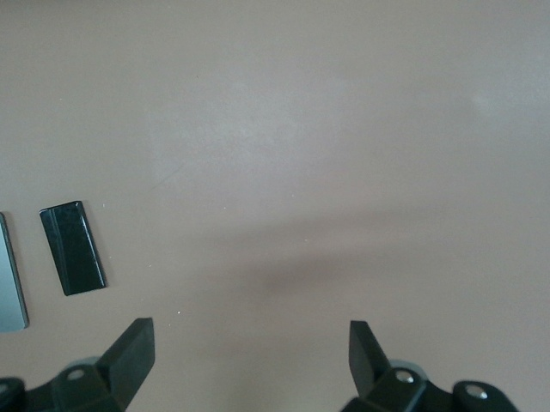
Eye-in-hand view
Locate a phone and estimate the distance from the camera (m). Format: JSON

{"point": [73, 248], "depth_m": 0.571}

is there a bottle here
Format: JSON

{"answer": false}

